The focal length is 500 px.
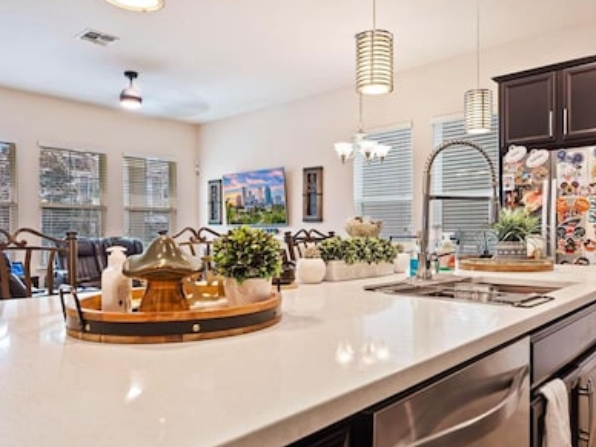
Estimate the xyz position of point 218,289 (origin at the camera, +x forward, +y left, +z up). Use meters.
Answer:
(1.38, 0.21, -0.18)

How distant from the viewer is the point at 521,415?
3.70 ft

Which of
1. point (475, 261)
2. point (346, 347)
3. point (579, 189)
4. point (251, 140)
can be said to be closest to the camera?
point (346, 347)

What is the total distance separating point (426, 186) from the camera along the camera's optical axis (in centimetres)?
194

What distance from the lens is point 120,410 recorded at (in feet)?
1.99

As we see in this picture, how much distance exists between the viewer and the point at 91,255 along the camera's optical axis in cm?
640

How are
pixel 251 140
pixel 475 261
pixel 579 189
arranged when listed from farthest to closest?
pixel 251 140 > pixel 579 189 > pixel 475 261

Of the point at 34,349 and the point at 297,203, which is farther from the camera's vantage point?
the point at 297,203

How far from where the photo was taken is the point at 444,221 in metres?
5.19

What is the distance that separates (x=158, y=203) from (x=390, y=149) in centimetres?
413

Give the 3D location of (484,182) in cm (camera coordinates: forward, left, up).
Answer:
(486, -188, 42)

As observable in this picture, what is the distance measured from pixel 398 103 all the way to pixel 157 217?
439 cm

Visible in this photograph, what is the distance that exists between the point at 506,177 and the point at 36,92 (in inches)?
237

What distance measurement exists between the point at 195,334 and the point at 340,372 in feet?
1.10

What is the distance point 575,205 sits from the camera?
3.66m

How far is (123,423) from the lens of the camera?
568 mm

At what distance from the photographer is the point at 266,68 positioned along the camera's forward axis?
18.6ft

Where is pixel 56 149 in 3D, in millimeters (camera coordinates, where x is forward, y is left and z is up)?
(7084, 3254, 995)

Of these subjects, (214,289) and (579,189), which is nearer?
(214,289)

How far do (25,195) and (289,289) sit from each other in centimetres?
621

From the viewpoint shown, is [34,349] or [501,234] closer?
[34,349]

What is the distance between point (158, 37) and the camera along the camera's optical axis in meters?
4.86

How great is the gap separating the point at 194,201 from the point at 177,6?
15.2ft
